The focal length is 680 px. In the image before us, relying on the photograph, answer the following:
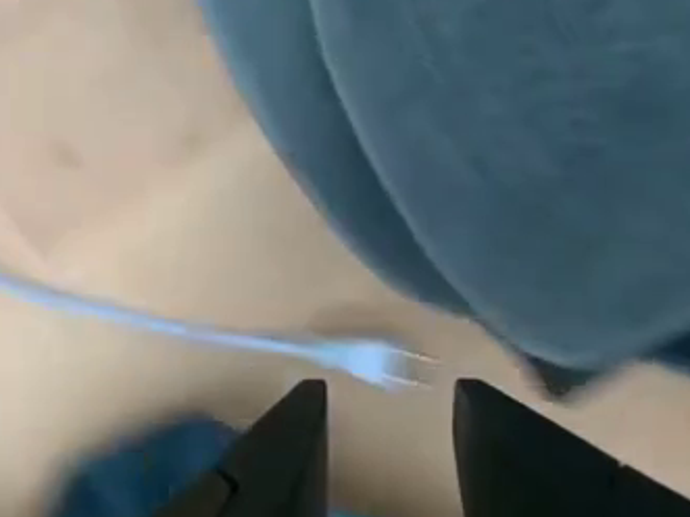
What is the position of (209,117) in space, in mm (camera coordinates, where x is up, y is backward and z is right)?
(60, -289, -58)

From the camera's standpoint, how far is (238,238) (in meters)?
0.30

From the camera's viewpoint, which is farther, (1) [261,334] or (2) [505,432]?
(1) [261,334]

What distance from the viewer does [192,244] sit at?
0.970 feet

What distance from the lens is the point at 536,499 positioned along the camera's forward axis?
2.85 inches

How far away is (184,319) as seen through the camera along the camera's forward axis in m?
0.30

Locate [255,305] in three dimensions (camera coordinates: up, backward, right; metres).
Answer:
(-0.021, -0.301, -0.040)

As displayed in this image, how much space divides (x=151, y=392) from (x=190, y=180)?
3.86 inches

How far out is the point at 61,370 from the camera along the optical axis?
0.981 ft

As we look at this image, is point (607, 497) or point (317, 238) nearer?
point (607, 497)

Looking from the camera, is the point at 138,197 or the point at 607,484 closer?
the point at 607,484

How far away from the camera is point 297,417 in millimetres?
88

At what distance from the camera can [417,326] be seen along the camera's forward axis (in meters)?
0.31

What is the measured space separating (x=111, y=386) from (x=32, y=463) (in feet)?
0.17

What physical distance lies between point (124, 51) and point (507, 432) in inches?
10.01

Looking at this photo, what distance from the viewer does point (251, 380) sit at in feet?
1.00

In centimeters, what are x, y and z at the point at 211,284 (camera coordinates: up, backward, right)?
(-1.2, -29.9, -6.0)

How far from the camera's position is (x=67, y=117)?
0.937 feet

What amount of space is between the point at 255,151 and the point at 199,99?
0.03 metres

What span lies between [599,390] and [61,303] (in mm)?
250

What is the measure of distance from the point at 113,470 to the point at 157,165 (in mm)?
136
